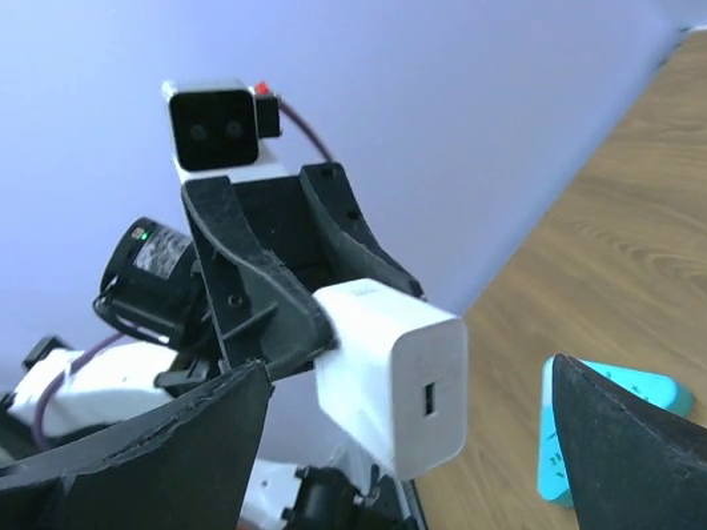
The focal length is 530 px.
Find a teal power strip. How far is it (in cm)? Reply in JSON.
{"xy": [666, 393], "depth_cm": 40.6}
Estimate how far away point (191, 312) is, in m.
0.315
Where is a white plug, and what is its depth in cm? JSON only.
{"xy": [393, 377], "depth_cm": 16.2}
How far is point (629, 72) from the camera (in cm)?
80.9
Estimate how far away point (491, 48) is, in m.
0.749
